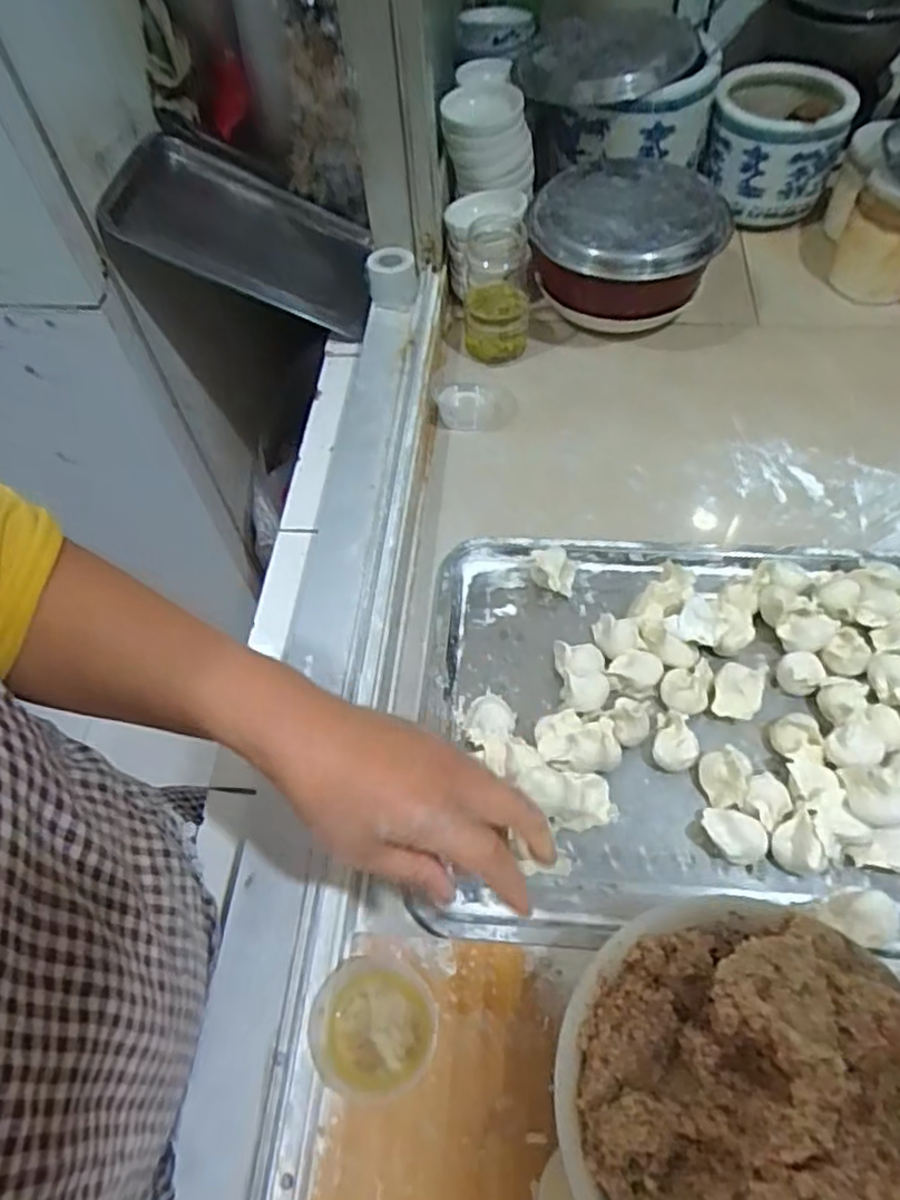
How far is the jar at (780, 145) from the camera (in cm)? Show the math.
Endpoints: (777, 61), (777, 228)
Actual span ≈ 20.5 cm
Apparent span = 228 - 61 = 167 px
Focal length ≈ 730 px
Depth = focal length * actual span / apparent span = 730 * 20.5 / 167 = 89.6 cm
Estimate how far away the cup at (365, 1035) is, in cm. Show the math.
Endpoints: (373, 955), (373, 1098)
Actual span ≈ 8.5 cm
Apparent span = 1098 - 955 = 143 px
Depth = focal length * actual span / apparent span = 730 * 8.5 / 143 = 43.4 cm
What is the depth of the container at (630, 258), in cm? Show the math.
Endpoints: (528, 233), (732, 233)
Actual span ≈ 22.2 cm
Apparent span = 732 - 528 = 204 px
Depth = focal length * actual span / apparent span = 730 * 22.2 / 204 = 79.4 cm
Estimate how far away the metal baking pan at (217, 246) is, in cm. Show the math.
Endpoints: (114, 176), (369, 296)
Actual span ≈ 31.8 cm
Apparent span = sqrt((369 - 114)^2 + (296 - 176)^2) = 282 px
Depth = focal length * actual span / apparent span = 730 * 31.8 / 282 = 82.3 cm
